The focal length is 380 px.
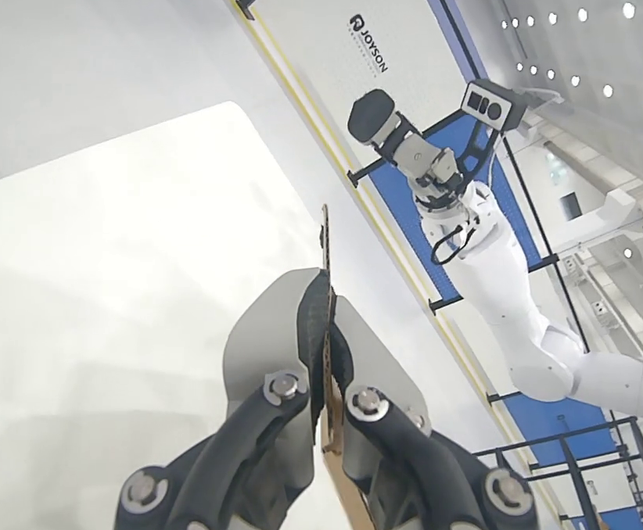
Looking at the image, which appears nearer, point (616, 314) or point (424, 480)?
point (424, 480)

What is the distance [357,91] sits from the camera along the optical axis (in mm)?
2867

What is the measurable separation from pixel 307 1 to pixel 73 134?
2.223 m

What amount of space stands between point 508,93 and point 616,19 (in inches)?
235.22

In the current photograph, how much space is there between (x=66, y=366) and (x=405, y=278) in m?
3.258

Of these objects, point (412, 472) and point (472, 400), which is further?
point (472, 400)

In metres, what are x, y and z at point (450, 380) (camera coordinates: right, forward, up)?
(1.139, 3.195, -1.016)

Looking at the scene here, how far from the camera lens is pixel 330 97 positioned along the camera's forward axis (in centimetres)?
294.1

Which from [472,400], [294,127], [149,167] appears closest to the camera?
[149,167]

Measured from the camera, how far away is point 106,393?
0.253 meters

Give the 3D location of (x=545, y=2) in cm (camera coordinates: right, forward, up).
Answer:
(325.5, 548.4, 382.6)

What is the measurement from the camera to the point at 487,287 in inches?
21.40

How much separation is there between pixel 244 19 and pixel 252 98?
0.878 m

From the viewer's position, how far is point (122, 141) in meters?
0.371

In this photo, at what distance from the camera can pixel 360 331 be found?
11.2 cm

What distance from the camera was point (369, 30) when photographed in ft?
8.704

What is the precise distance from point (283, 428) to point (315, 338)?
0.037m

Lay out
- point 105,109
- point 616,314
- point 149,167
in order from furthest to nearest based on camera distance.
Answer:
point 616,314 > point 105,109 > point 149,167

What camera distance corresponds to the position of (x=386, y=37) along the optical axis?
264.7 centimetres

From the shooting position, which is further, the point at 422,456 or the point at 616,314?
the point at 616,314

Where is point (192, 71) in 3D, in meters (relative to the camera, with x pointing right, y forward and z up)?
(-0.609, 1.840, 0.910)

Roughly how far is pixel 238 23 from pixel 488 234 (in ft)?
8.973

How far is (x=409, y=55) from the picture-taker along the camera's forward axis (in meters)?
2.663
